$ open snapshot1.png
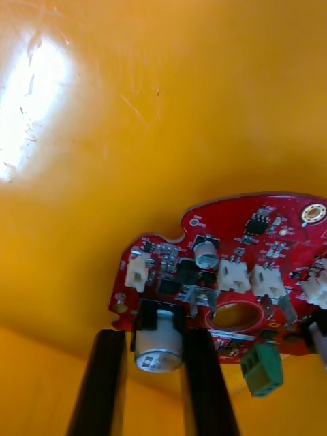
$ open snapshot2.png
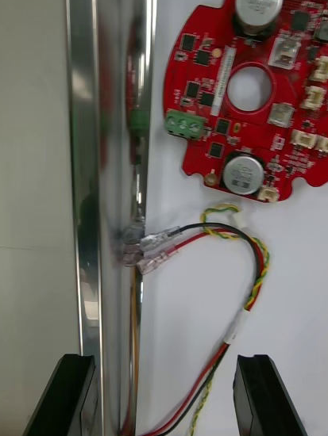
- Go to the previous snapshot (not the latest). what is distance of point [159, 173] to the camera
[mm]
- 81mm
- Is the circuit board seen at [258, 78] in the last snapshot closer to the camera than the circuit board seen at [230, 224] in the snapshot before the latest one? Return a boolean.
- false
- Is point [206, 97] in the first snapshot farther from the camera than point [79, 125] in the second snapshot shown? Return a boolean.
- false
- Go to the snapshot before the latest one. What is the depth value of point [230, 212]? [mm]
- 74mm
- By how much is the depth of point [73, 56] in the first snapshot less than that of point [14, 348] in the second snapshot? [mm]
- 124mm
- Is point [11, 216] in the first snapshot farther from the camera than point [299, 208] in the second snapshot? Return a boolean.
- false
